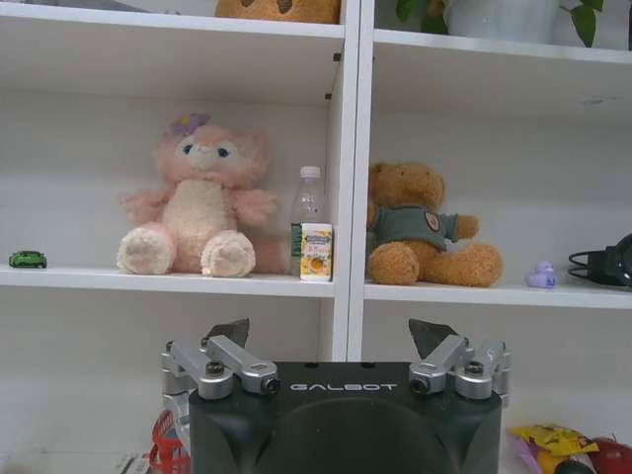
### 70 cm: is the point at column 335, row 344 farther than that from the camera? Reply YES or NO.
NO.

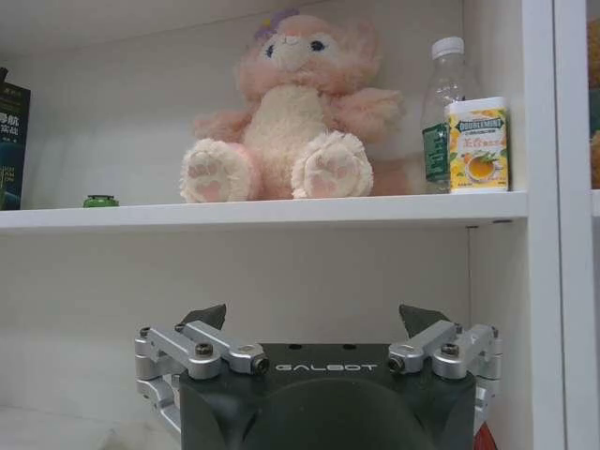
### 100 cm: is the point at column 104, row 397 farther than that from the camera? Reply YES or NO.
NO.

